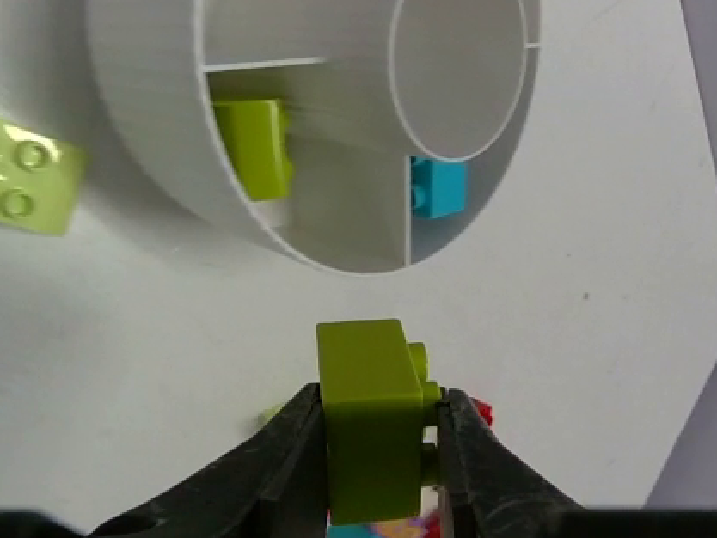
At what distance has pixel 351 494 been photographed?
13.6 centimetres

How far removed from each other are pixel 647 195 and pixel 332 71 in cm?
45.1

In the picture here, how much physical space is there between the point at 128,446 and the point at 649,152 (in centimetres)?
46.3

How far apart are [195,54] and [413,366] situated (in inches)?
3.84

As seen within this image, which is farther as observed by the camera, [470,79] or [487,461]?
[470,79]

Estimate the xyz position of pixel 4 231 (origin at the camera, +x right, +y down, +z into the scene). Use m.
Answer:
(-0.123, -0.013, 0.245)

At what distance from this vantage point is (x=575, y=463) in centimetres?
61.4

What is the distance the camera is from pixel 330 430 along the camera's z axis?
0.426 ft

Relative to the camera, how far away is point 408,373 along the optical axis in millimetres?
136

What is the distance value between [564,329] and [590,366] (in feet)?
0.247

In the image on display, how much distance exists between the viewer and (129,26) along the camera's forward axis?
201mm

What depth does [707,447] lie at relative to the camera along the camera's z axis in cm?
83.3

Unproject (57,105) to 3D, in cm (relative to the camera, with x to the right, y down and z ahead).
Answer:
(-10.4, -5.6, 24.8)

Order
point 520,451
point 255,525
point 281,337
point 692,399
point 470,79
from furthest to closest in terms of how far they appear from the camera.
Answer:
point 692,399 > point 520,451 > point 281,337 > point 470,79 > point 255,525

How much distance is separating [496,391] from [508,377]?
0.016 meters

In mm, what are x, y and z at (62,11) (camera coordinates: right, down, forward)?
(-99, -87, 242)

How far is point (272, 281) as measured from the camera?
1.075 ft

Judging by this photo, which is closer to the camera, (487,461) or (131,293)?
(487,461)

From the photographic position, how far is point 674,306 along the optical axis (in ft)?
2.232

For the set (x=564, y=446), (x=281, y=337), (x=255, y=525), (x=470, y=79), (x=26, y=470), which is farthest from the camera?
(x=564, y=446)

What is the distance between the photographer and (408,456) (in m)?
0.134

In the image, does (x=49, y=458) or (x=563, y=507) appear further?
(x=49, y=458)

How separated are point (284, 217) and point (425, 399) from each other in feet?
0.557
